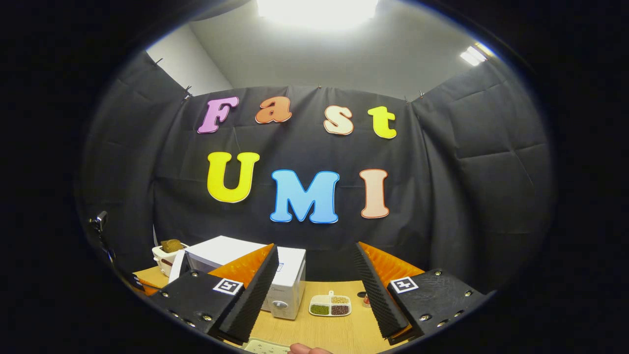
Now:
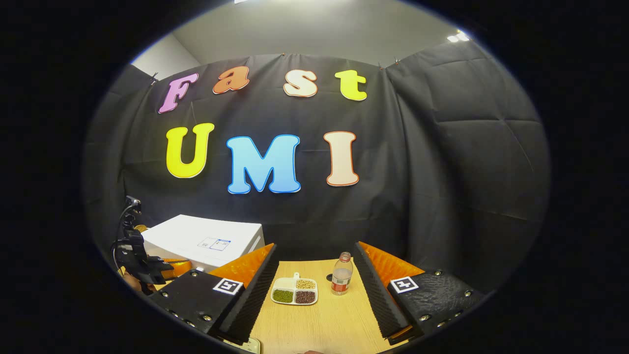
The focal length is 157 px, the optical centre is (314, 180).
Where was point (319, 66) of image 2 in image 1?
[353, 101]
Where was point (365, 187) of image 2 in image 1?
[394, 219]
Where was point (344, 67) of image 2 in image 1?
[375, 103]
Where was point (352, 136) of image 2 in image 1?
[384, 174]
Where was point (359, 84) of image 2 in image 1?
[390, 121]
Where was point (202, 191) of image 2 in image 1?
[243, 215]
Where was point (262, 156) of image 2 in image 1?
[305, 190]
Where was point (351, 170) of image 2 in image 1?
[383, 205]
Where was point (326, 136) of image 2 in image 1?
[362, 174]
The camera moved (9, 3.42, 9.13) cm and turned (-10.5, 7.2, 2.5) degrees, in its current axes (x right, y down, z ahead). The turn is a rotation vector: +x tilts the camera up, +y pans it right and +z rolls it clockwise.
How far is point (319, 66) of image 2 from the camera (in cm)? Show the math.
Match in image 1: (353, 101)
Lens distortion: too large to triangulate
Depth ≈ 68.4 cm
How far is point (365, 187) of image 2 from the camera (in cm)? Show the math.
Match in image 1: (394, 219)
Lens distortion: too large to triangulate
Depth ≈ 72.5 cm
